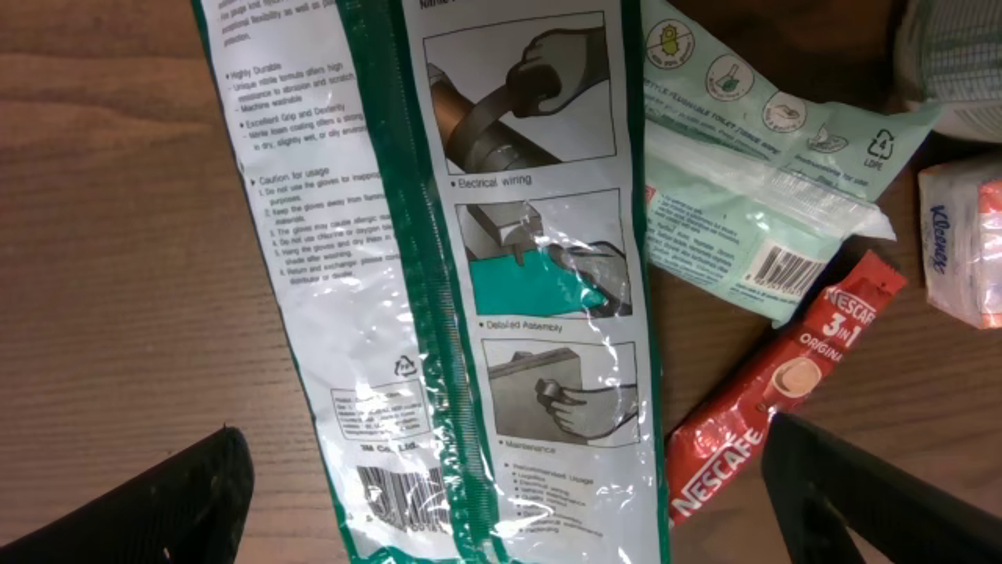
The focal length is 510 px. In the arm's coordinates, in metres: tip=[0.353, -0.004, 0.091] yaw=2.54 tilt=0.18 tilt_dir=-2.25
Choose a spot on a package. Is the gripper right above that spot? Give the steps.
Package: pixel (454, 268)
Going straight down, the gripper lands at: (494, 327)
Offset right in the image ≈ -0.013 m
Offset up in the image ≈ 0.019 m
Image right, in the arm's axes = (cos(yaw), sin(yaw)) = (cos(2.54), sin(2.54)) = (-0.824, 0.566)
Image up, in the arm's axes = (-sin(yaw), cos(yaw)) = (-0.566, -0.824)
Move = offset right × image right + offset up × image up = -0.013 × (-0.824, 0.566) + 0.019 × (-0.566, -0.824) = (0.000, -0.023) m
New position = tip + move = (0.353, -0.004) + (0.000, -0.023) = (0.353, -0.027) m
Distance to move = √(0.000² + (-0.023)²) = 0.023 m
Lined up (within 0.02 m)? 0.023 ≥ 0.02, so no
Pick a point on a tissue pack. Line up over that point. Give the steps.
Tissue pack: pixel (963, 227)
Going straight down, the gripper lands at: (494, 327)
Offset right in the image ≈ 0.150 m
Offset up in the image ≈ 0.034 m
Image right, in the arm's axes = (cos(yaw), sin(yaw)) = (cos(2.54), sin(2.54)) = (-0.824, 0.566)
Image up, in the arm's axes = (-sin(yaw), cos(yaw)) = (-0.566, -0.824)
Move = offset right × image right + offset up × image up = 0.150 × (-0.824, 0.566) + 0.034 × (-0.566, -0.824) = (-0.143, 0.057) m
New position = tip + move = (0.353, -0.004) + (-0.143, 0.057) = (0.210, 0.053) m
Distance to move = √((-0.143)² + 0.057²) = 0.154 m
Lined up before the move (within 0.02 m)? 0.154 ≥ 0.02, so no
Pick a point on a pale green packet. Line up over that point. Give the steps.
Pale green packet: pixel (769, 187)
Going straight down, the gripper lands at: (494, 327)
Offset right in the image ≈ 0.085 m
Offset up in the image ≈ 0.046 m
Image right, in the arm's axes = (cos(yaw), sin(yaw)) = (cos(2.54), sin(2.54)) = (-0.824, 0.566)
Image up, in the arm's axes = (-sin(yaw), cos(yaw)) = (-0.566, -0.824)
Move = offset right × image right + offset up × image up = 0.085 × (-0.824, 0.566) + 0.046 × (-0.566, -0.824) = (-0.096, 0.010) m
New position = tip + move = (0.353, -0.004) + (-0.096, 0.010) = (0.257, 0.006) m
Distance to move = √((-0.096)² + 0.010²) = 0.097 m
Lined up before the move (within 0.02 m)? 0.097 ≥ 0.02, so no
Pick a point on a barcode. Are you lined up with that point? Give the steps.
Barcode: pixel (404, 500)
Going straight down, the gripper lands at: (494, 327)
Offset right in the image ≈ -0.036 m
Offset up in the image ≈ -0.079 m
Image right, in the arm's axes = (cos(yaw), sin(yaw)) = (cos(2.54), sin(2.54)) = (-0.824, 0.566)
Image up, in the arm's axes = (-sin(yaw), cos(yaw)) = (-0.566, -0.824)
Move = offset right × image right + offset up × image up = -0.036 × (-0.824, 0.566) + (-0.079) × (-0.566, -0.824) = (0.074, 0.045) m
New position = tip + move = (0.353, -0.004) + (0.074, 0.045) = (0.427, 0.041) m
Distance to move = √(0.074² + 0.045²) = 0.087 m
Lined up (within 0.02 m)? 0.087 ≥ 0.02, so no
